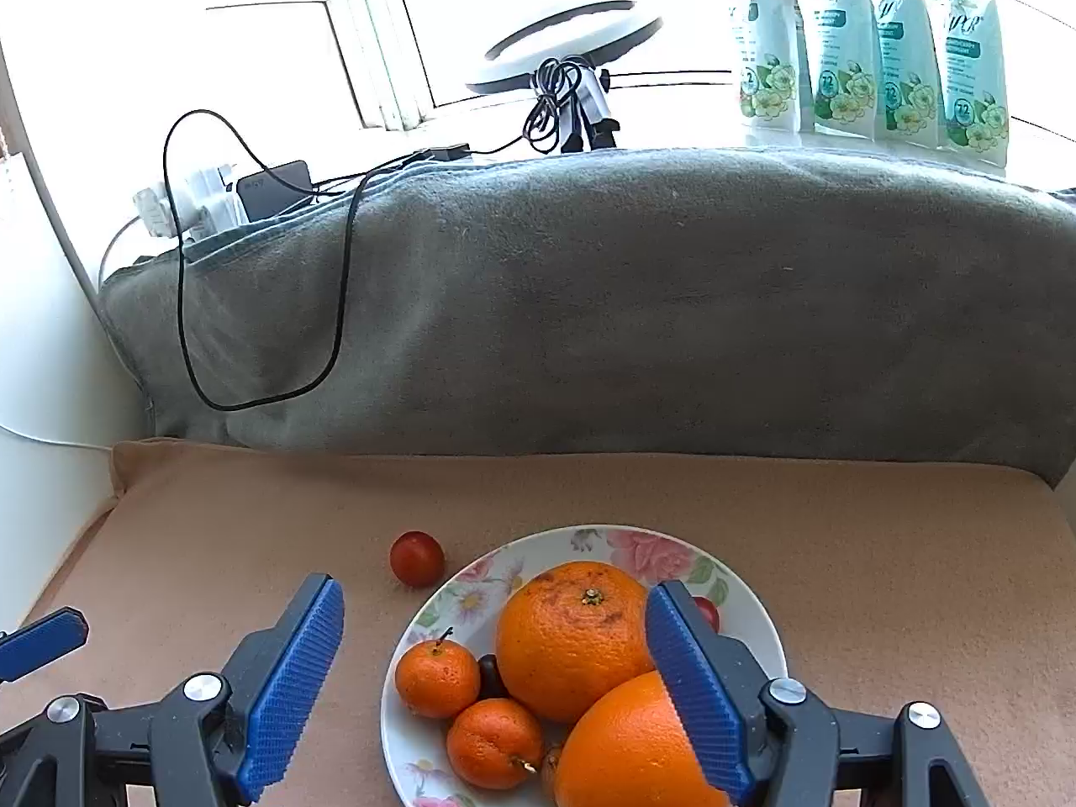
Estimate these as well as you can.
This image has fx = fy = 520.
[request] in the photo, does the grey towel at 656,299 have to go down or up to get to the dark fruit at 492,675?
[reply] Down.
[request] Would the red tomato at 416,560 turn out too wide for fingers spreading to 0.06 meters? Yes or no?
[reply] No.
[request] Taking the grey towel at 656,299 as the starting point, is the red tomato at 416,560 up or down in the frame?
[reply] Down.
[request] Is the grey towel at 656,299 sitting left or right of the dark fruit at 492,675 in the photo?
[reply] Right.
